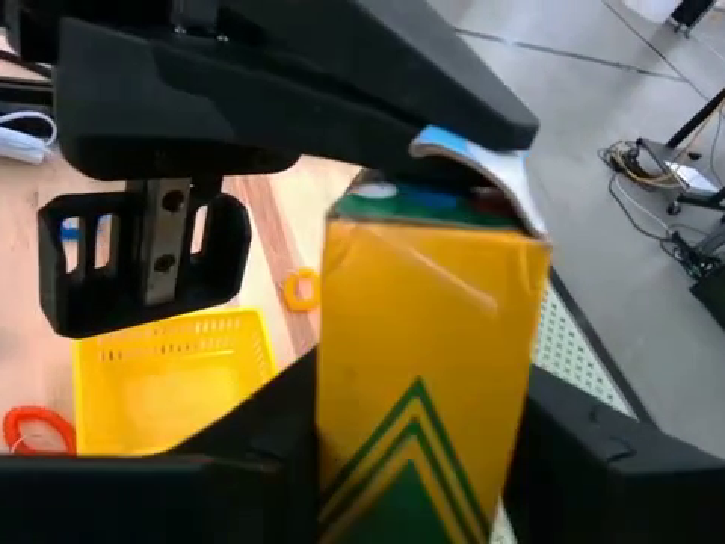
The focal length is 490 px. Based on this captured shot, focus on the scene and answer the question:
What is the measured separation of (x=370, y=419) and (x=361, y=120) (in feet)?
0.131

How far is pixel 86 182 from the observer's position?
0.529 meters

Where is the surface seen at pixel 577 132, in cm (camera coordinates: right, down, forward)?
(139.3, -90.4, 319.1)

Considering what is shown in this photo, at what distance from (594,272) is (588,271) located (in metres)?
0.037

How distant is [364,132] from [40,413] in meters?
0.421

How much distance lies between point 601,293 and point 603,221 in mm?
575

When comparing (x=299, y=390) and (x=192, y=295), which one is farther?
(x=192, y=295)

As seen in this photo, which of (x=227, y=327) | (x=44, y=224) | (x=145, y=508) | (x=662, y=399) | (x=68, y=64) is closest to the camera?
(x=145, y=508)

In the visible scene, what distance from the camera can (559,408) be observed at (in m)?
0.072

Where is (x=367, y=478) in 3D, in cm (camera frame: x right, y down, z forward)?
(0.1, 2.9, 6.9)

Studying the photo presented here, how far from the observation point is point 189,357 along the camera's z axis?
0.452 m

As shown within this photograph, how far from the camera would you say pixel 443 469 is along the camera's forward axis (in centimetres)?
6.7

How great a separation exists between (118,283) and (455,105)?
113mm

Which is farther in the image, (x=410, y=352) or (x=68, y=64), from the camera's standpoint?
(x=68, y=64)

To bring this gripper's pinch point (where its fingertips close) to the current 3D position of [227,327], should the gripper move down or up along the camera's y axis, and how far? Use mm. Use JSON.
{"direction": "down", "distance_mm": 31}

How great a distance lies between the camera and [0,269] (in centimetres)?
43.8

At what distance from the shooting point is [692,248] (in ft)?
8.630

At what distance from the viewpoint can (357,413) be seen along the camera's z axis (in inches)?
2.61

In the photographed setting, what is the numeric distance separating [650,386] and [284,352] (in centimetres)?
197.9

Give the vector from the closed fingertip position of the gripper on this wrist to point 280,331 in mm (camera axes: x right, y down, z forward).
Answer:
(-96, 42, 402)

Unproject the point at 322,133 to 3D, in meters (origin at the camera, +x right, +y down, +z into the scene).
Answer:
(-0.006, -0.020, 0.070)

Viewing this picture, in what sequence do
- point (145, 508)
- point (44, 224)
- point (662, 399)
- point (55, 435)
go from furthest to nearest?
point (662, 399), point (55, 435), point (44, 224), point (145, 508)

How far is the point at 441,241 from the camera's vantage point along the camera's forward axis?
58mm

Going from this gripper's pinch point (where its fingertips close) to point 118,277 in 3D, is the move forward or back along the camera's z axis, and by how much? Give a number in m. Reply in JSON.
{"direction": "forward", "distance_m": 0.029}

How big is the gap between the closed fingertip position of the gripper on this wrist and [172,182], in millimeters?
74

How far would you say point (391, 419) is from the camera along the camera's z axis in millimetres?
65
